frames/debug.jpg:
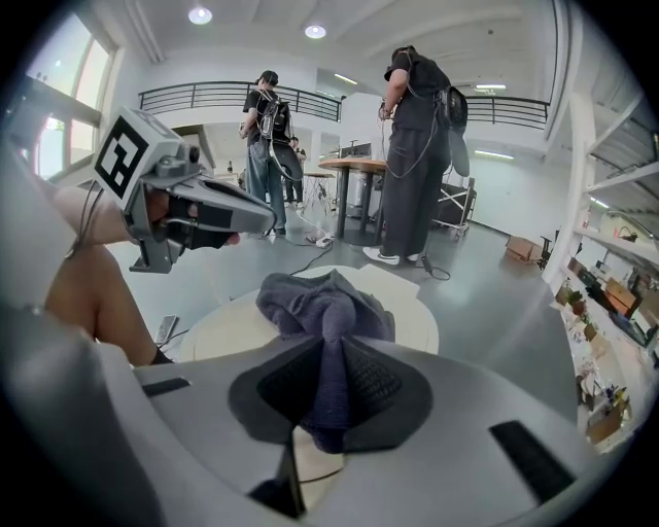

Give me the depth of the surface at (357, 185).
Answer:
Roughly 2.38m
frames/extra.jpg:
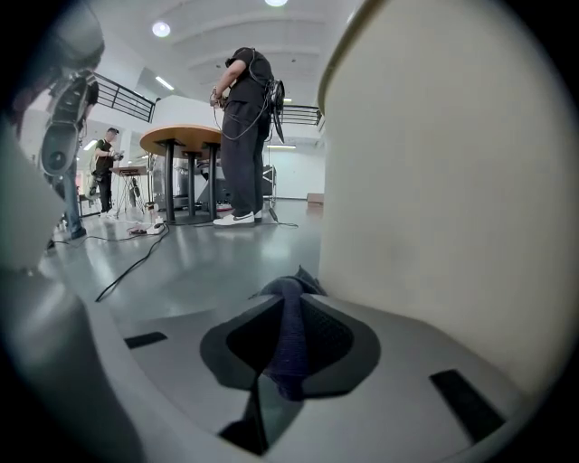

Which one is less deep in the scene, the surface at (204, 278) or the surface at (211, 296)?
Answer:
The surface at (211, 296)
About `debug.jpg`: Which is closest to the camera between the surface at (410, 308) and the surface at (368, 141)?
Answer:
The surface at (410, 308)
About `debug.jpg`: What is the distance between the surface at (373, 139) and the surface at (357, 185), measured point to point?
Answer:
Roughly 2.02m
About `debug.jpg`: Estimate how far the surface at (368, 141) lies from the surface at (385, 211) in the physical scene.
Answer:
Roughly 3.69m
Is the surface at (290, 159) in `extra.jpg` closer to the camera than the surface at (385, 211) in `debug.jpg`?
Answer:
No
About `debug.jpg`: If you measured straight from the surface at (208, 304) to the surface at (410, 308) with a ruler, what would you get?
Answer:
Roughly 0.88m
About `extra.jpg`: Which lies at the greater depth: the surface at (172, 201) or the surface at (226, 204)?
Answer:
The surface at (226, 204)
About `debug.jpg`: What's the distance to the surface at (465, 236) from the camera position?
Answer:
Roughly 2.28m
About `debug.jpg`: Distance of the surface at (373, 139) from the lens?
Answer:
Roughly 3.20m
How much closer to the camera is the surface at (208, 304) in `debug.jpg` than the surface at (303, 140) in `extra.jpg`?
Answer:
4.06m
